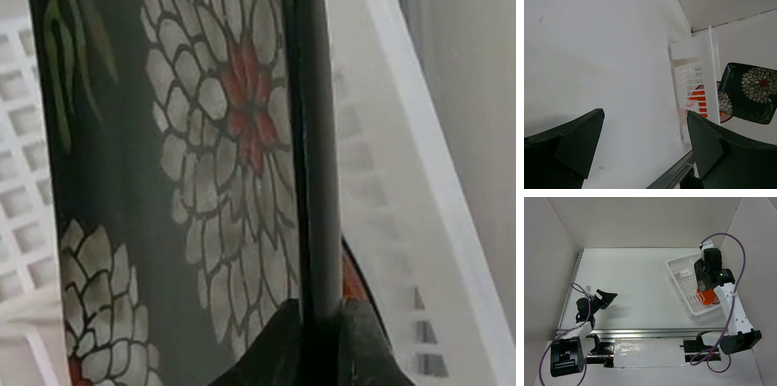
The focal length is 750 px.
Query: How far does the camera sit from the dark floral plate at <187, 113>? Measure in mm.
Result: 195 millimeters
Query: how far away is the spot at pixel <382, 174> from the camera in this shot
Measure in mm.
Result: 386 millimeters
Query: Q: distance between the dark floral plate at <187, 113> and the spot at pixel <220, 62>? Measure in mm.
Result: 28 millimeters
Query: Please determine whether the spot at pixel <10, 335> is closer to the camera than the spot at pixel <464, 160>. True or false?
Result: True
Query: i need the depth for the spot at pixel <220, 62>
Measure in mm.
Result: 171 millimeters
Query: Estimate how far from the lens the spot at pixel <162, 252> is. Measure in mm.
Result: 222 millimeters
